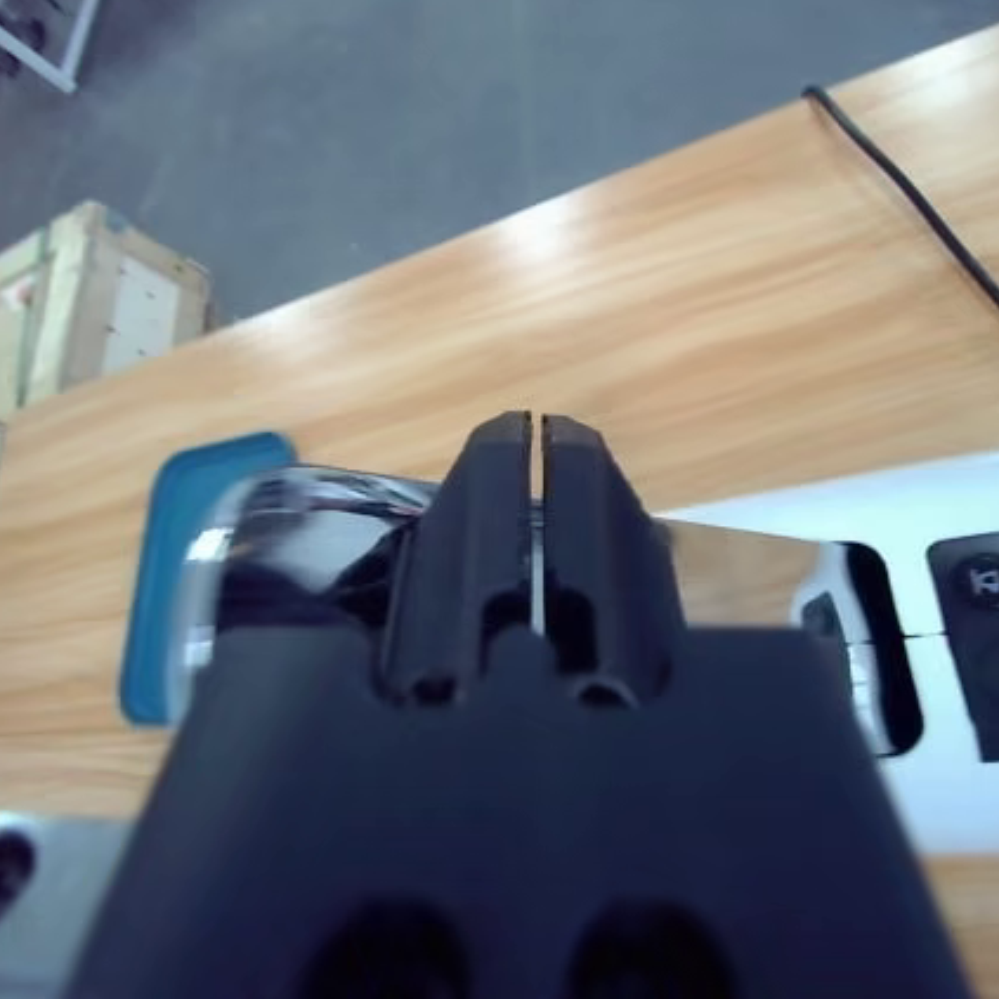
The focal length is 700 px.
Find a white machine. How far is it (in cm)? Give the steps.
Location: (952, 584)
Endpoints: (873, 473), (943, 851)
Size in the image = sqrt((943 - 873)**2 + (851 - 473)**2) = 384 px
Physical size ~ 9.3 cm
Depth = focal length * physical size / size in the image = 700 * 9.3 / 384 = 17.0 cm
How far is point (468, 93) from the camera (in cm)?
176.9
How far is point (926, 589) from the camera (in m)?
0.159
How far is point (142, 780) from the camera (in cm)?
54.7
